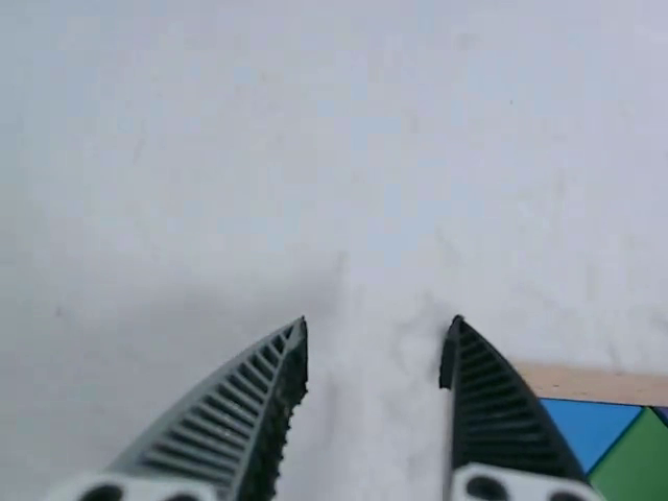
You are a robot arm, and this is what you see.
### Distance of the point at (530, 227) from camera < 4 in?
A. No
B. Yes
A. No

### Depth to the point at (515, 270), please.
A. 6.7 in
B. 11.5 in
A. 6.7 in

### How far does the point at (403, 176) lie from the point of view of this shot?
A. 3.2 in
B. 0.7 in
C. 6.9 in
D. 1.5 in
C. 6.9 in

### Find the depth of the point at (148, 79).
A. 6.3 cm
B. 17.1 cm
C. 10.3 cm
B. 17.1 cm

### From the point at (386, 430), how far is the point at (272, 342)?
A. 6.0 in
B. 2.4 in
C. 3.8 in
B. 2.4 in

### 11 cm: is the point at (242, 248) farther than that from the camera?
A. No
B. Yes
B. Yes

